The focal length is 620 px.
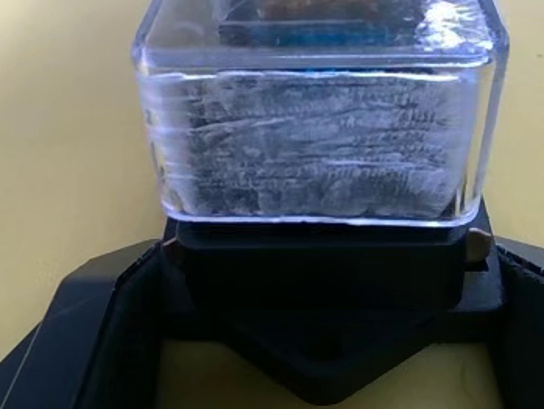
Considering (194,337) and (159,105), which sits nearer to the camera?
(159,105)

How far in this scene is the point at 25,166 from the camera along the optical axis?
0.124 m

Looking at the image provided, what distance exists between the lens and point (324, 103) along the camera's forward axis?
64 millimetres

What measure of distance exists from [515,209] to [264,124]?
63 mm

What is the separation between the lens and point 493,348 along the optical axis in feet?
0.294

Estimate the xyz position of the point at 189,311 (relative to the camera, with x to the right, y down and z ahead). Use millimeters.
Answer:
(-11, 14, 82)

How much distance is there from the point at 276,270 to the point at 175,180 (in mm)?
17

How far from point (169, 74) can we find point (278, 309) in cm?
3.3

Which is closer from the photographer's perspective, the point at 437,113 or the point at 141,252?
the point at 437,113

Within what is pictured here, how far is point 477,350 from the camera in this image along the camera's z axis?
0.304ft

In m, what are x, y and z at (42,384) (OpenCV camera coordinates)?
(-0.023, 0.018, 0.061)

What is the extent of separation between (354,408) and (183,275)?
3.1 cm

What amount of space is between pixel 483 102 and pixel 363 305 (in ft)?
0.096

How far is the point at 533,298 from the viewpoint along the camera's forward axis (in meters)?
0.075

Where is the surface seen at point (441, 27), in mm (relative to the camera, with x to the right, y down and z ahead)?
(18, -19, 65)

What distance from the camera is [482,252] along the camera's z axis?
82mm

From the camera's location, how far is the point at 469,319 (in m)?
0.081

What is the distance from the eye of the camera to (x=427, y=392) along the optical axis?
0.290 ft

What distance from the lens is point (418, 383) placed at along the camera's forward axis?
90mm
